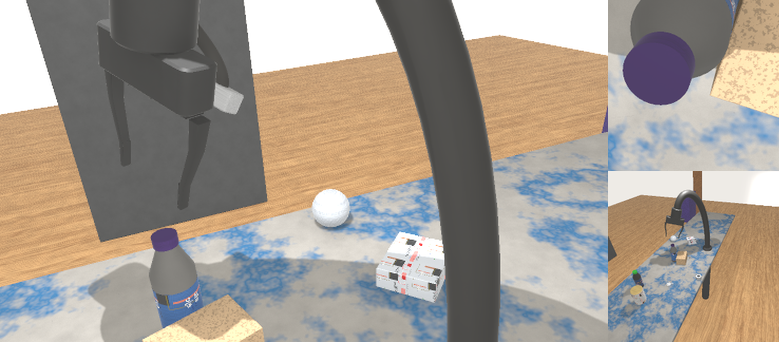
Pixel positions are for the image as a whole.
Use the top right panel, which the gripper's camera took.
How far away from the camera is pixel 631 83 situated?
0.16 m

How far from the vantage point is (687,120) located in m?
0.37

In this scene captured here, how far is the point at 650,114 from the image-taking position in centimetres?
37.0

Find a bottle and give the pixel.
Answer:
[682,27]

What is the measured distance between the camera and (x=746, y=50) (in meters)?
0.26

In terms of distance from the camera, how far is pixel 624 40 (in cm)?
33.6
